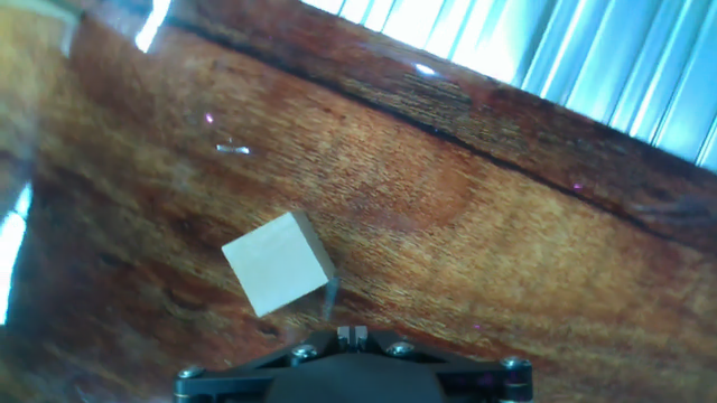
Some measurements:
(1) What is the direct line distance between the spot at 93,335 and the spot at 562,113? Measure in centimetres.
Solution: 44.0
(2) How far is it from the spot at 208,77 over to the spot at 296,180? Measure in centimetres.
Solution: 11.6
(3) Depth to the spot at 93,335, please. Measure in centimetres.
Solution: 43.4
(4) At what distance from the camera does the spot at 679,331 appear? Measure in centimetres.
Solution: 42.0
(5) In this picture, how far from the camera is the spot at 296,180? Measure in centimetres.
Solution: 43.2
(6) What's the range from the camera to the spot at 123,26? Measure in centimetres.
Solution: 44.0
(7) How far away from the viewer does the spot at 562,113 sit? Measure in centimetres.
Solution: 42.7
